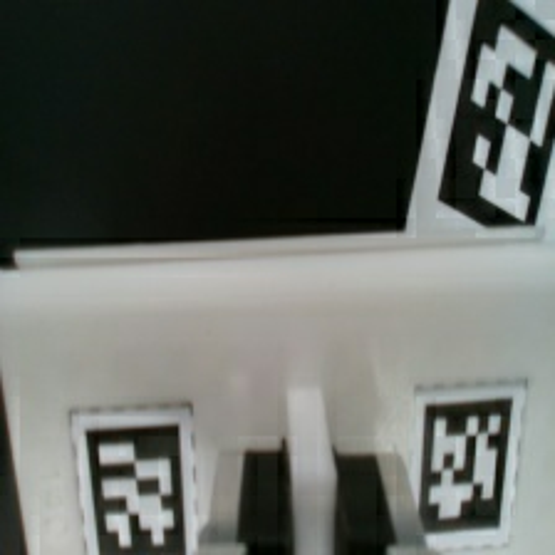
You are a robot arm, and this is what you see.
1. Find the distance between the spot at pixel (13,68) and the camera.
(A) 11.5 cm
(B) 7.2 cm
(A) 11.5 cm
2. Is the spot at pixel (531,135) nearer to the camera than the spot at pixel (325,125), or the other way round?
(A) the spot at pixel (325,125)
(B) the spot at pixel (531,135)
(A) the spot at pixel (325,125)
3. Which of these two is further from the camera: the spot at pixel (110,45), the spot at pixel (372,65)?
(A) the spot at pixel (372,65)
(B) the spot at pixel (110,45)
(A) the spot at pixel (372,65)
4. Measure how far the spot at pixel (372,65) and the spot at pixel (13,68) are from each other.
(A) 24.2 cm
(B) 107.2 cm
(C) 50.9 cm
(D) 11.5 cm
(D) 11.5 cm
5. Tell me the distance from the viewpoint to the spot at pixel (18,33).
(A) 39.1 cm
(B) 72.4 cm
(C) 11.4 cm
(D) 21.1 cm
(C) 11.4 cm
6. Length of the straight line joining the spot at pixel (174,154) and the spot at pixel (18,33)?
(A) 4.7 cm
(B) 1.6 cm
(C) 2.8 cm
(A) 4.7 cm
7. The spot at pixel (531,135) from the spot at pixel (325,125), distance?
(A) 9.0 cm
(B) 14.7 cm
(A) 9.0 cm
